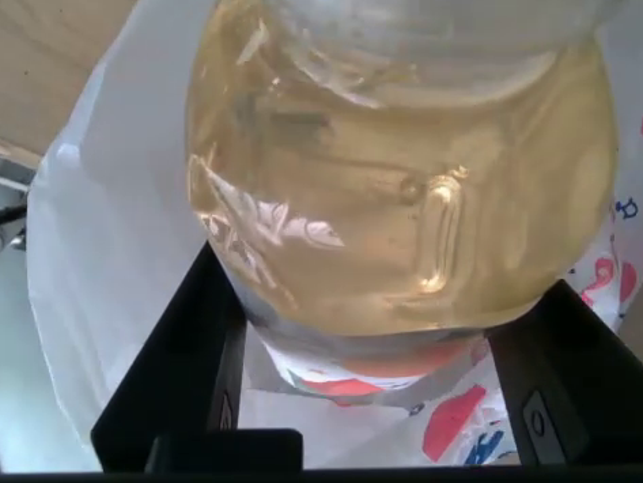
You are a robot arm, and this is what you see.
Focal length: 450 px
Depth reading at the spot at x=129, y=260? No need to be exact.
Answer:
10 inches.
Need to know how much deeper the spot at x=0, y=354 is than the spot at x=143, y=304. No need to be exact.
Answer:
70 inches.
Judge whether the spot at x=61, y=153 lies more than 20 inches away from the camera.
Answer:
No.
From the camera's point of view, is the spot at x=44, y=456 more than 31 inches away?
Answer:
Yes.
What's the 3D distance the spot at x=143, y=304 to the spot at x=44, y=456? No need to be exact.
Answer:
71 inches.
